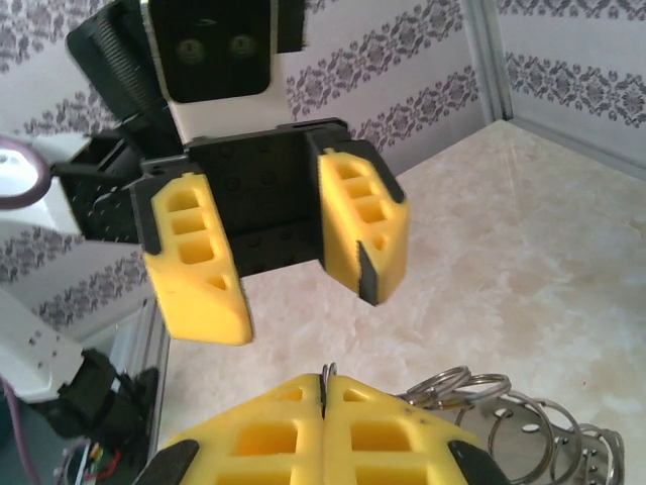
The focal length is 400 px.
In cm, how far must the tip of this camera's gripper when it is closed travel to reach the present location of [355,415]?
2.3

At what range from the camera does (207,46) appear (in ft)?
0.46

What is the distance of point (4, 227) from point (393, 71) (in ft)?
2.39

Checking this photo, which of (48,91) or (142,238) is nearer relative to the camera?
(142,238)

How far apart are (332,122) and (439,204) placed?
471 millimetres

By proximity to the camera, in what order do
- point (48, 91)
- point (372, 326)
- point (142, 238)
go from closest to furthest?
point (142, 238)
point (372, 326)
point (48, 91)

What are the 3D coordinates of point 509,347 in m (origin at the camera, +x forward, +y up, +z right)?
(0.407, -0.103, 0.192)

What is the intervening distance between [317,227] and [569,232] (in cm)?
42.0

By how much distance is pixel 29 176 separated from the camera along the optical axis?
247mm

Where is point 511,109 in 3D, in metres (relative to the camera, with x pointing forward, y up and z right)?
(0.747, 0.260, 0.356)

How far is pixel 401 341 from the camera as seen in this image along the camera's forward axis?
1.547ft

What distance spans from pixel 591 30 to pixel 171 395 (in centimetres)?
74.9

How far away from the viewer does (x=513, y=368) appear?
389 millimetres

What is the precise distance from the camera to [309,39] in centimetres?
63.9

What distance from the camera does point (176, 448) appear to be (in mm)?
61

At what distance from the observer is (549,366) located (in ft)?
1.23

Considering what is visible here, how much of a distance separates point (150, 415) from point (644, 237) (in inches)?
25.71

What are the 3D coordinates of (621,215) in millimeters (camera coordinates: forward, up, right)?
(462, 36, 351)

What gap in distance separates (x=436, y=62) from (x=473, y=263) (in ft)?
1.31

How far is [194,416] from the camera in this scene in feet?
1.72

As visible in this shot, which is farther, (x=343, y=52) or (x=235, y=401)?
(x=343, y=52)

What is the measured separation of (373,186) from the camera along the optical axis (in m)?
0.15

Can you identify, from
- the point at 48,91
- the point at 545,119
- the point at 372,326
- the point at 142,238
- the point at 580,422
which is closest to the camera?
the point at 142,238

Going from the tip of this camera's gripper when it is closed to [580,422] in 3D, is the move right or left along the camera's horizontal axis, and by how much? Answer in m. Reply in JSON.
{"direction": "right", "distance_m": 0.216}

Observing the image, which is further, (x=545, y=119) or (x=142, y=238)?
(x=545, y=119)

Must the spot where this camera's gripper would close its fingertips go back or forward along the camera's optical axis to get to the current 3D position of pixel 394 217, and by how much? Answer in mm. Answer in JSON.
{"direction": "forward", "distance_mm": 48}

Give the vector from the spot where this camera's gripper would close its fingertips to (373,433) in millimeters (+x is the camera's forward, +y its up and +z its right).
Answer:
(-22, 2, 8)
